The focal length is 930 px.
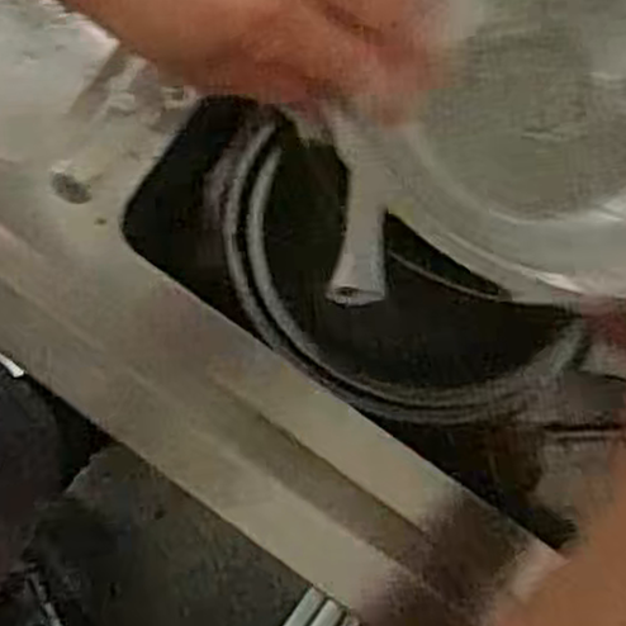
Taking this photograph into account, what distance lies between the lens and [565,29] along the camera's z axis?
0.440 meters

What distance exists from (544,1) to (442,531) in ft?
0.816

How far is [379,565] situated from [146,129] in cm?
21.8

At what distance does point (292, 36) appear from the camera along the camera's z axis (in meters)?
0.317

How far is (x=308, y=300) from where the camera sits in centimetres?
53.3

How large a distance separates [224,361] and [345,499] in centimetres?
8.0

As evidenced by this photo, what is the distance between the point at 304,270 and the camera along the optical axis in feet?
1.739

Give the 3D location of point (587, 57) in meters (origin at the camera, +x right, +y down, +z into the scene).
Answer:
(0.132, -0.123, 0.439)

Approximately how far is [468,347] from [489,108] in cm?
13.6

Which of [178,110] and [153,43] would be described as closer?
[153,43]

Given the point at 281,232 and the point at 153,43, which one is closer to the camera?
the point at 153,43

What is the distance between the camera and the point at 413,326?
0.523 metres

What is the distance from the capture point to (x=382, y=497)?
16.52 inches

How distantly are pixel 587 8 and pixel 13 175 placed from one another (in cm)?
28.4

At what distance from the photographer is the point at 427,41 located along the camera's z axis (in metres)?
0.363

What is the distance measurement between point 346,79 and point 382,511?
0.188m

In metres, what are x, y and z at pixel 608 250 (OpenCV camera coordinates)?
(0.135, -0.030, 0.430)

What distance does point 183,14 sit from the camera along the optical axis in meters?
0.312

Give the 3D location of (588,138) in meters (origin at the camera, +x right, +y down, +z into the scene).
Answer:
(0.131, -0.083, 0.439)

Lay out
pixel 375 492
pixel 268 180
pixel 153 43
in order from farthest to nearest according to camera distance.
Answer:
1. pixel 268 180
2. pixel 375 492
3. pixel 153 43

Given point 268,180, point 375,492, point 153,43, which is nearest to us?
point 153,43

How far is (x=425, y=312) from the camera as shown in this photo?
52.3cm

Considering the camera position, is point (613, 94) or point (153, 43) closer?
point (153, 43)
